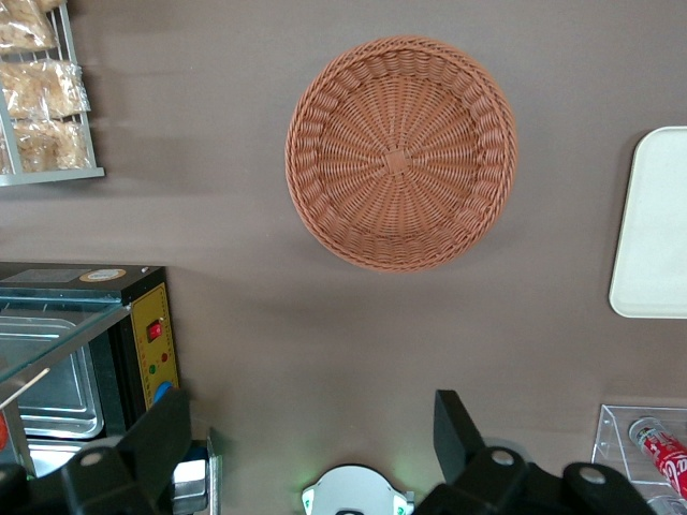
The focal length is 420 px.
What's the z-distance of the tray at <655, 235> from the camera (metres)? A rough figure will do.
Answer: 0.58 m.
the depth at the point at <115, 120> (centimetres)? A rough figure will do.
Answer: 60 cm.
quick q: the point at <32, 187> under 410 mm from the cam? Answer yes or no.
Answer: No.
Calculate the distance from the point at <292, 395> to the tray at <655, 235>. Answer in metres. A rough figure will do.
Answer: 0.60 m.
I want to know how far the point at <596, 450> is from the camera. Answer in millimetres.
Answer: 678 mm.
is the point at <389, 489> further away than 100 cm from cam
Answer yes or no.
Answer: No.
